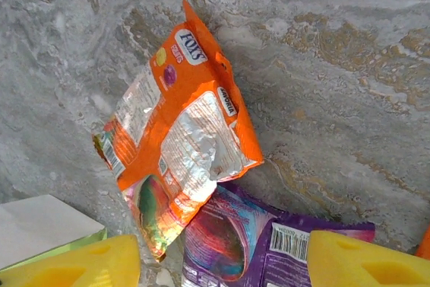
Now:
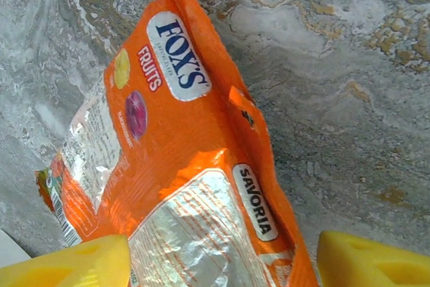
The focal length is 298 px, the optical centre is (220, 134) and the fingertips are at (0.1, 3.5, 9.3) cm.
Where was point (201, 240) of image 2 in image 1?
[202, 129]
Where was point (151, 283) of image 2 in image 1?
[175, 159]
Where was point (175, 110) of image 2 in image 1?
[190, 69]
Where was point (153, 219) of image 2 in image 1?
[179, 120]
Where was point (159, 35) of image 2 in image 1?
[181, 39]
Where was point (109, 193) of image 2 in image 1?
[150, 123]
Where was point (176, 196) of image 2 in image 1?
[191, 106]
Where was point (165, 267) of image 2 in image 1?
[184, 144]
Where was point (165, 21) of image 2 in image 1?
[184, 33]
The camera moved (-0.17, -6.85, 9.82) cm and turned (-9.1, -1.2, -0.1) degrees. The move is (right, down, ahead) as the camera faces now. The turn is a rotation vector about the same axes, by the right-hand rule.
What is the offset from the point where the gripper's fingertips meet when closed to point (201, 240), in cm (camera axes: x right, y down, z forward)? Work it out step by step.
In image 1: (202, 129)
Lens distortion: small
Corrected for the turn = (202, 129) rotated by (9.1, 1.2, 0.1) degrees = (208, 81)
Shift in y = 81 - 240 = -159 px
Pixels from centre = 81 - 134 = -53 px
Depth = (focal length * move down - pixels from centre * move ahead) / shift = (298 * (-6.85) - (-53) * 9.82) / (-159) = (-2041.3 - (-520.46)) / (-159) = -1520.84 / (-159) = 9.6 cm
Right of the camera = (x - centre x) * depth / focal length = (201 - 220) * 9.6 / 298 = -0.6 cm
Down from the camera = (y - centre y) * depth / focal length = (240 - 134) * 9.6 / 298 = 3.4 cm
From the fingertips = (right, down, depth) - fingertips = (-0.6, 3.4, 9.6) - (0.1, 3.5, 9.3) = (-0.7, -0.1, 0.3) cm
Between the fingers? yes
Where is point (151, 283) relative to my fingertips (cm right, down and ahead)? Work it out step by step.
In image 1: (175, 159)
Lens distortion: small
Corrected for the turn = (175, 159) rotated by (9.1, 1.2, 0.1) degrees = (181, 111)
Shift in y = 111 - 283 = -172 px
Pixels from centre = 111 - 134 = -23 px
Depth = (focal length * move down - pixels from centre * move ahead) / shift = (298 * (-6.85) - (-23) * 9.82) / (-172) = (-2041.3 - (-225.86)) / (-172) = -1815.44 / (-172) = 10.6 cm
Right of the camera = (x - centre x) * depth / focal length = (151 - 220) * 10.6 / 298 = -2.5 cm
Down from the camera = (y - centre y) * depth / focal length = (283 - 134) * 10.6 / 298 = 5.3 cm
From the fingertips = (right, down, depth) - fingertips = (-2.5, 5.3, 10.6) - (0.1, 3.5, 9.3) = (-2.6, 1.8, 1.3) cm
Between the fingers? no
